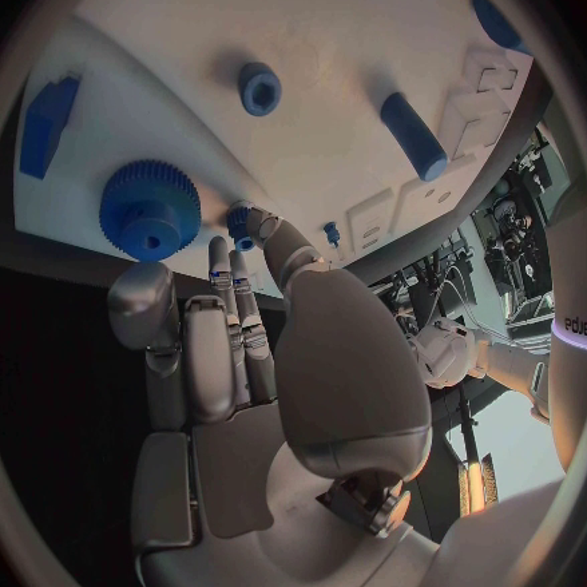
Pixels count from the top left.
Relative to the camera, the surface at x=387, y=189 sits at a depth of 6 inches.
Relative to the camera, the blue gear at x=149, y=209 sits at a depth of 3 inches.
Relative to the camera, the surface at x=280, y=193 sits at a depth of 4 inches.
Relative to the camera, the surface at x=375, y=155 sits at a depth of 4 inches.
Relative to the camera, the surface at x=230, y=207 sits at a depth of 5 inches.
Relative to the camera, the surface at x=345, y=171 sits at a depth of 5 inches.
